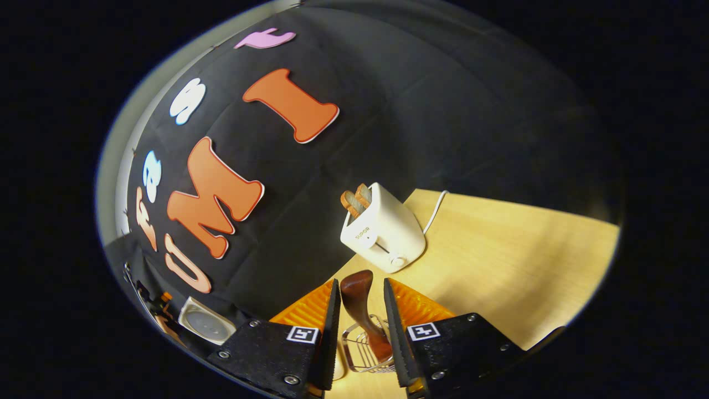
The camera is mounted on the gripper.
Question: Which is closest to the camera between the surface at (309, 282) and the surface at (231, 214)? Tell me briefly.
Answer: Closer: the surface at (231, 214)

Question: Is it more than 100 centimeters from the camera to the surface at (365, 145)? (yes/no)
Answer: no

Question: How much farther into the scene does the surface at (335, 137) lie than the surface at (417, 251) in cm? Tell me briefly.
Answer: Something like 13.7 centimeters.

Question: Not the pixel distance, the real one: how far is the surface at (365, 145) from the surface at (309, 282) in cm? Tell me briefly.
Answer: About 59.9 centimeters, straight-line.

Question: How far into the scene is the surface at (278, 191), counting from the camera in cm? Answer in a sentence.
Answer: It's about 49.1 centimeters away.

